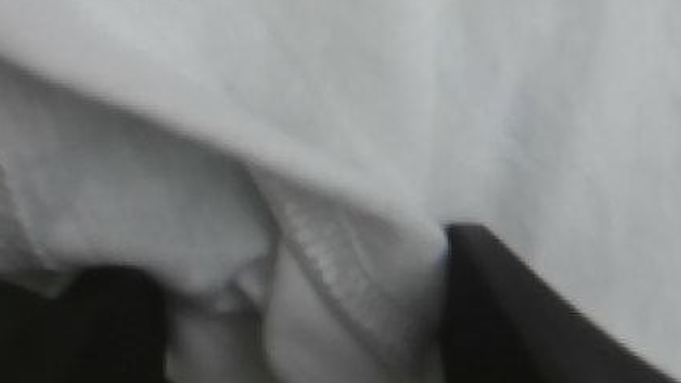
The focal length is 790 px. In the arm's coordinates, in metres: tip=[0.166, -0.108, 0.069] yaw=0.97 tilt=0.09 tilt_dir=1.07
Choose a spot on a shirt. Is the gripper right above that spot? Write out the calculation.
Shirt: at (316, 260)
Spot straight below the gripper: (305, 284)
Error right in the image ≈ 0.001 m
Error up in the image ≈ 0.011 m
Image right, in the arm's axes = (cos(yaw), sin(yaw)) = (cos(0.97), sin(0.97)) = (0.565, 0.825)
Image up, in the arm's axes = (-sin(yaw), cos(yaw)) = (-0.825, 0.565)
Move = error right · image right + error up · image up = 0.001 · (0.565, 0.825) + 0.011 · (-0.825, 0.565) = (-0.009, 0.007) m
Goal = tip + move = (0.166, -0.108) + (-0.009, 0.007) = (0.157, -0.101) m
Distance to move = √((-0.009)² + 0.007²) = 0.011 m
Lined up (within 0.02 m)? 0.011 < 0.02, so yes
